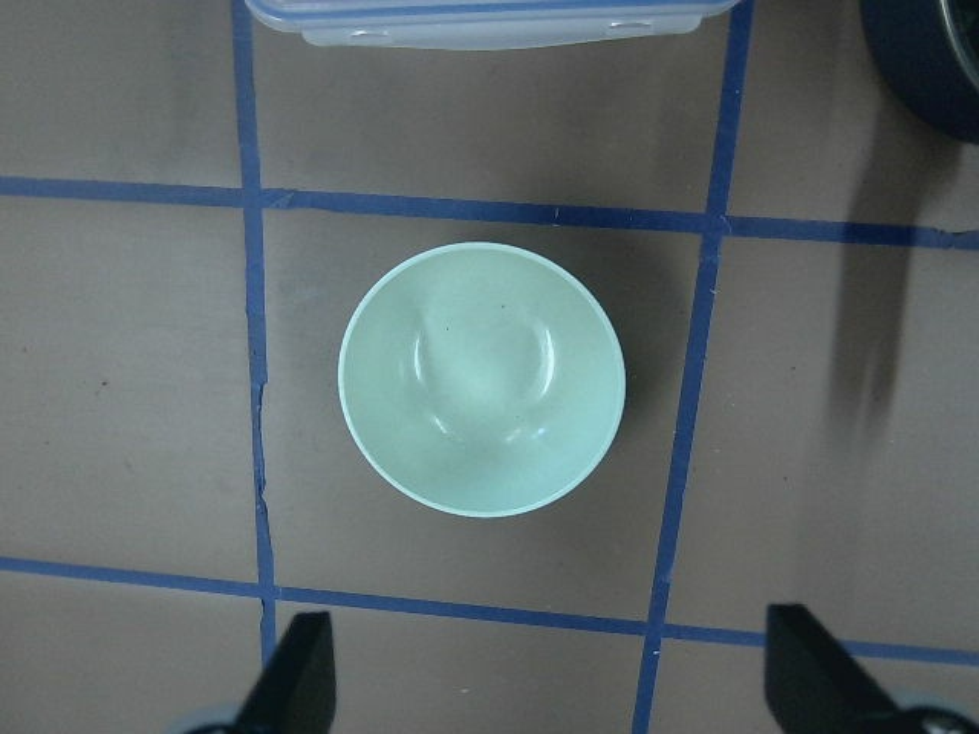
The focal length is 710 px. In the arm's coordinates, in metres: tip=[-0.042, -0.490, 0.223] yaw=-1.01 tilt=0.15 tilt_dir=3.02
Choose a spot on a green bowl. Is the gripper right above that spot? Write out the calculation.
Green bowl: pixel (484, 370)
Going straight down, the gripper lands at: (556, 380)
Gap right in the picture ≈ -0.039 m
Gap up in the picture ≈ 0.003 m
Picture right, in the arm's axes = (cos(yaw), sin(yaw)) = (cos(-1.01), sin(-1.01)) = (0.532, -0.847)
Picture up, in the arm's axes = (-sin(yaw), cos(yaw)) = (0.847, 0.532)
Move = gap right × picture right + gap up × picture up = -0.039 × (0.532, -0.847) + 0.003 × (0.847, 0.532) = (-0.018, 0.035) m
New position = tip + move = (-0.042, -0.490) + (-0.018, 0.035) = (-0.060, -0.455) m
Distance to move = √((-0.018)² + 0.035²) = 0.039 m
Lined up (within 0.02 m)? 0.039 ≥ 0.02, so no
